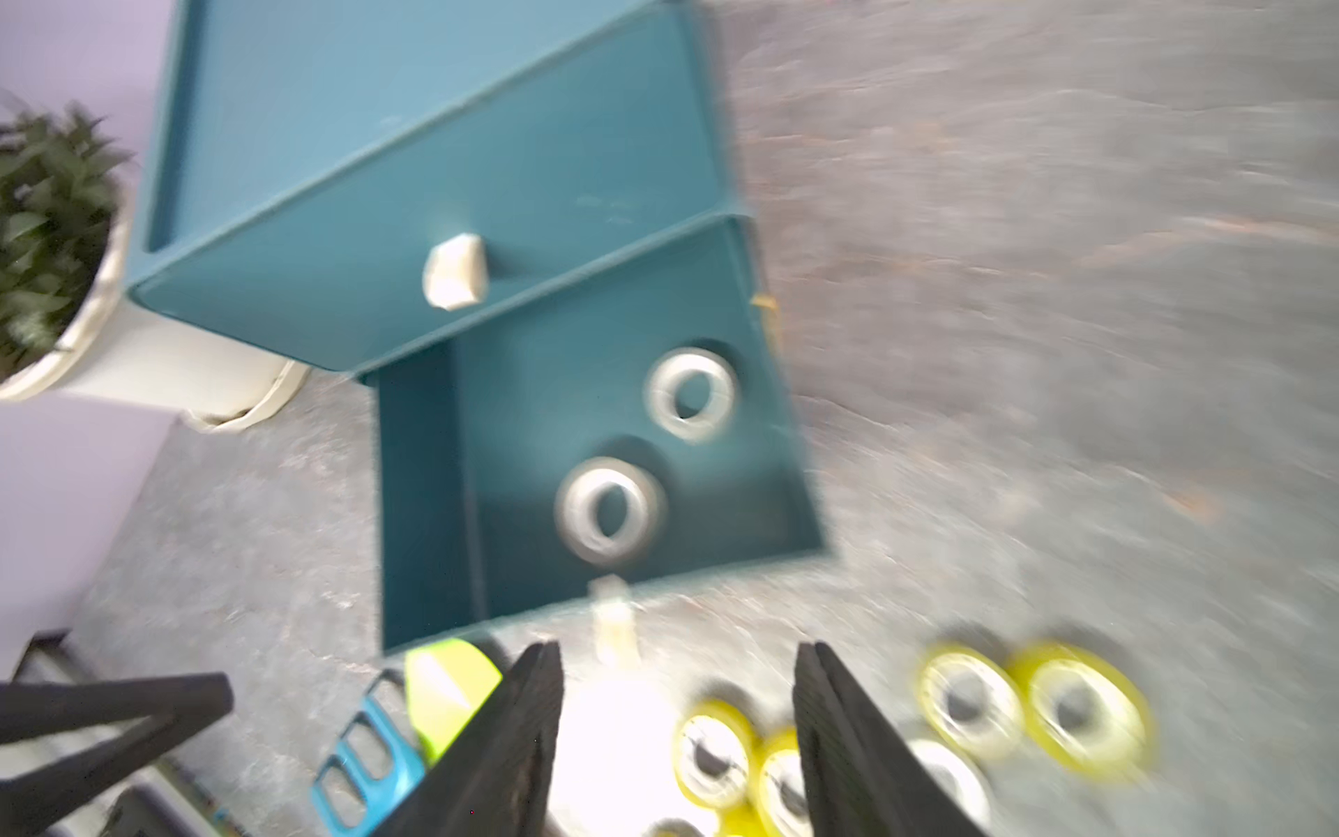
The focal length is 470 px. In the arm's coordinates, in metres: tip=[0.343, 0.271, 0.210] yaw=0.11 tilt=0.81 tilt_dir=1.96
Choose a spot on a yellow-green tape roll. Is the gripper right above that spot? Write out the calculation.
Yellow-green tape roll: at (1090, 722)
Spot straight below the gripper: (767, 604)
Error right in the image ~ 0.152 m
Error up in the image ~ -0.046 m
Image right, in the arm's axes = (cos(yaw), sin(yaw)) = (cos(0.11), sin(0.11)) = (0.994, 0.110)
Image up, in the arm's axes = (-sin(yaw), cos(yaw)) = (-0.110, 0.994)
Move = error right * image right + error up * image up = 0.152 * (0.994, 0.110) + (-0.046) * (-0.110, 0.994) = (0.156, -0.029) m
Goal = tip + move = (0.343, 0.271) + (0.156, -0.029) = (0.499, 0.242) m
Distance to move = sqrt(0.156**2 + (-0.029)**2) = 0.159 m
Lined up (within 0.02 m)? 0.159 >= 0.02, so no
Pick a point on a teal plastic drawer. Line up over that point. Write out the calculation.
Teal plastic drawer: at (518, 399)
Spot straight below the gripper: (767, 604)
Error right in the image ~ -0.125 m
Error up in the image ~ 0.102 m
Image right, in the arm's axes = (cos(yaw), sin(yaw)) = (cos(0.11), sin(0.11)) = (0.994, 0.110)
Image up, in the arm's axes = (-sin(yaw), cos(yaw)) = (-0.110, 0.994)
Move = error right * image right + error up * image up = -0.125 * (0.994, 0.110) + 0.102 * (-0.110, 0.994) = (-0.135, 0.088) m
Goal = tip + move = (0.343, 0.271) + (-0.135, 0.088) = (0.208, 0.359) m
Distance to move = sqrt((-0.135)**2 + 0.088**2) = 0.161 m
Lined up before the move (within 0.02 m)? 0.161 >= 0.02, so no
